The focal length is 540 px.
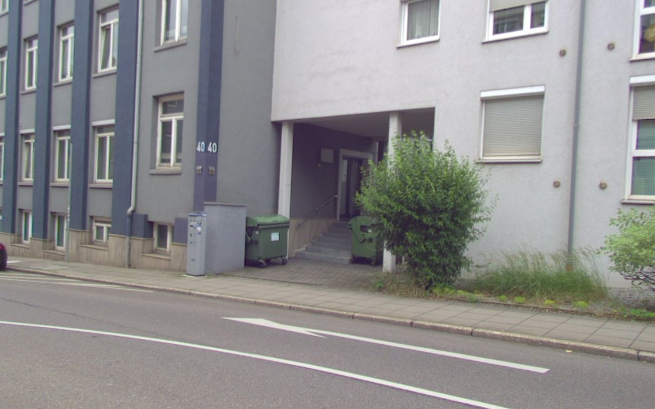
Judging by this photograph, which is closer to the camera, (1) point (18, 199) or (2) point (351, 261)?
(2) point (351, 261)

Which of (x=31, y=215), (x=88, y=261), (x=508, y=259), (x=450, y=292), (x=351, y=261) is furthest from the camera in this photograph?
(x=31, y=215)

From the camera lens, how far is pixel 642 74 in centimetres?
1105

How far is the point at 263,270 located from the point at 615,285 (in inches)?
333

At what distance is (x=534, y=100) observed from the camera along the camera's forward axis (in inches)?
487

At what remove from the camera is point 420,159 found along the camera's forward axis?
35.3ft

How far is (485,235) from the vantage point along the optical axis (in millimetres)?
12818

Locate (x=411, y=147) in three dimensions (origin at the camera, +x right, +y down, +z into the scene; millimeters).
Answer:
(1751, -1170, 11545)

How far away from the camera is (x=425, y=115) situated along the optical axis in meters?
15.9

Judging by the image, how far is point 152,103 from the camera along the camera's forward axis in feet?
54.5

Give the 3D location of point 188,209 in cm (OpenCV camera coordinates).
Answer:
(-402, 14, 1543)

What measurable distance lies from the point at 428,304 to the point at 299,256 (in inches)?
322

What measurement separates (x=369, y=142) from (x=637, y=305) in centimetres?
1320

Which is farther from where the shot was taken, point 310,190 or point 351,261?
point 310,190

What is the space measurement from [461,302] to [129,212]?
11.0 m

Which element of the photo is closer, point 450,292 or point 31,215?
point 450,292

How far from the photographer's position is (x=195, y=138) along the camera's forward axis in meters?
15.3

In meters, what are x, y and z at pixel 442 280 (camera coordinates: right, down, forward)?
(2.26, 1.46, 10.97)

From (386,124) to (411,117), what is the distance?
1531mm

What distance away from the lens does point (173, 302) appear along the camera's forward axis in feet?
35.0

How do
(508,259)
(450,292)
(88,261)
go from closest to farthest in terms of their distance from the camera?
(450,292)
(508,259)
(88,261)

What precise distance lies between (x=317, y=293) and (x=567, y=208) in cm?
550

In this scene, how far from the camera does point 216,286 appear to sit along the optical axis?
12.5 m
